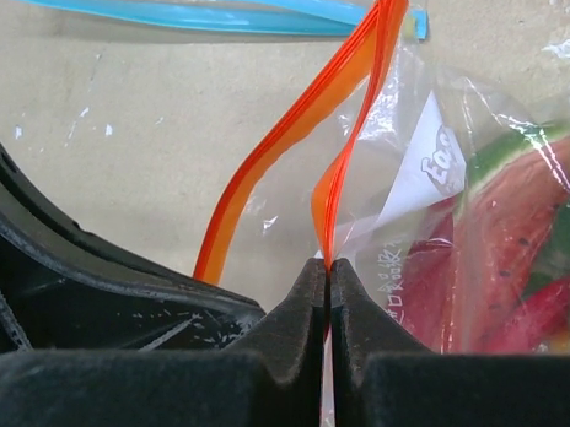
When the surface at x=105, y=246 and the surface at x=296, y=302 are compared by camera distance, the farther is the surface at x=105, y=246.
When the surface at x=0, y=313 and the surface at x=310, y=320 are compared by camera distance, the farther is the surface at x=0, y=313.
When the surface at x=52, y=98 and the surface at x=272, y=93 are compared by camera distance, the farther is the surface at x=52, y=98.
As far as I can tell, the surface at x=181, y=73 is 11.9 in from the camera.
A straight line from the surface at x=181, y=73 to the surface at x=52, y=98 would be 3.8 in long.
The segment joining the surface at x=296, y=302 and the surface at x=310, y=320 has a length of 0.5 in.
